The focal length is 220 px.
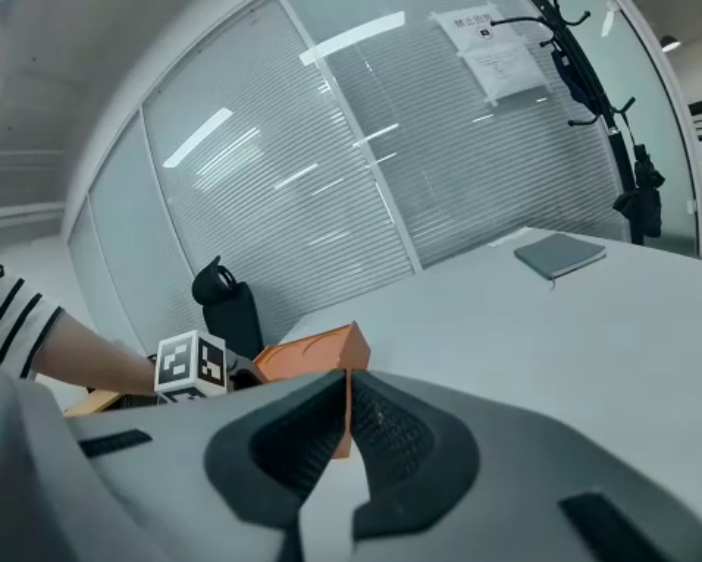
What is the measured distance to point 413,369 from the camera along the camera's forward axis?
14.62 inches

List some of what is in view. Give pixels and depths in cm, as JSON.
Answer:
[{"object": "box", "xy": [316, 352], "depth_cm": 42.8}]

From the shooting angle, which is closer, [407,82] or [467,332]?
[467,332]

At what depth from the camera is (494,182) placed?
0.721m

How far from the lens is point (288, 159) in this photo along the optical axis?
823 mm

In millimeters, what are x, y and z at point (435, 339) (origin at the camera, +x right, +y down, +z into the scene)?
(165, 117, 419)

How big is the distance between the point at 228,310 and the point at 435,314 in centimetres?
79.9

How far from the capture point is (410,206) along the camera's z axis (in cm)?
80.9

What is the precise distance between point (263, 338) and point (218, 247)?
520mm

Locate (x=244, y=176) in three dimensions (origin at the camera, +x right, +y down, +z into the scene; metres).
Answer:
(-0.483, -0.464, 0.876)

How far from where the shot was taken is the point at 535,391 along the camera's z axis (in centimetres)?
21.1

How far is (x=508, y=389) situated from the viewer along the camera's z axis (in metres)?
0.236

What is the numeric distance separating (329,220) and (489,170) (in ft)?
2.185

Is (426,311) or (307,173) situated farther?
(307,173)

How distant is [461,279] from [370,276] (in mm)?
381

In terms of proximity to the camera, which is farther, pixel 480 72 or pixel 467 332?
pixel 480 72

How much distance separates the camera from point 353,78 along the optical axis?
68.8 cm

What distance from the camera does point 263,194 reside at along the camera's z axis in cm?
88.5
